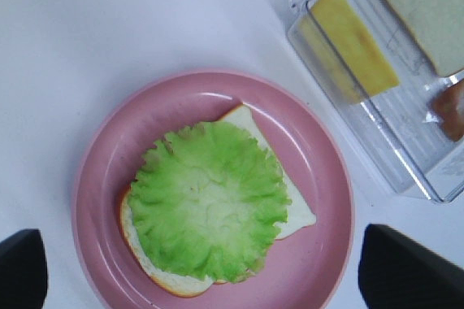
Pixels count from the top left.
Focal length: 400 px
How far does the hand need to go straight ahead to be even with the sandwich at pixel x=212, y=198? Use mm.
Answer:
162 mm
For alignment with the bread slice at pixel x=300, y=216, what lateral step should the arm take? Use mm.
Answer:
Right: 78 mm
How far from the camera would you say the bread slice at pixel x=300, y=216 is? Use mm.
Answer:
310 mm
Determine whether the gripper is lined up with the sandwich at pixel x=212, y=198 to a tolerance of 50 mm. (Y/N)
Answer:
N
